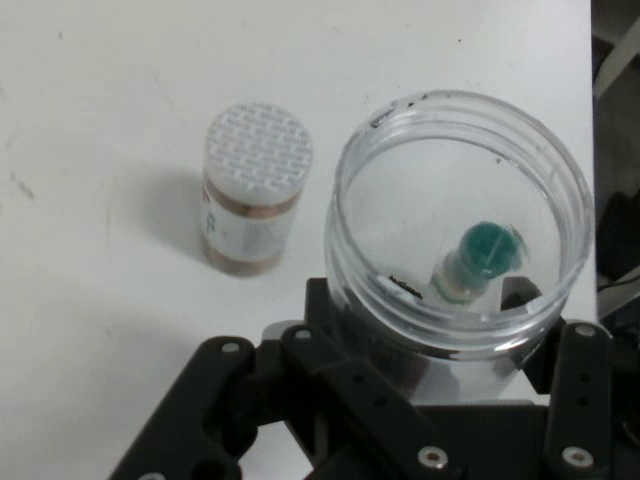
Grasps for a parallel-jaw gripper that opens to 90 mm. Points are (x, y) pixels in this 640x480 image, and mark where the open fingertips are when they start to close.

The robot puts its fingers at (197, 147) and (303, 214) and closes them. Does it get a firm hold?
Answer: Yes

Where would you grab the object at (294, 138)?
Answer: [[186, 160], [320, 188]]

